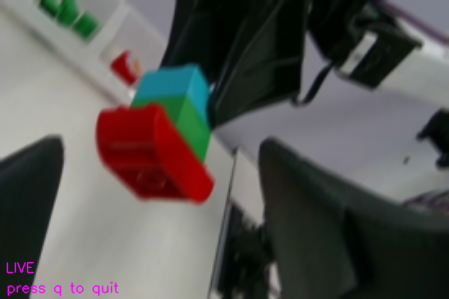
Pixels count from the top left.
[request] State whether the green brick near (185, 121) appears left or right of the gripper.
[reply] I'd say right.
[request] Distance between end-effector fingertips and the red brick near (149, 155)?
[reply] The gap is 0.6 cm.
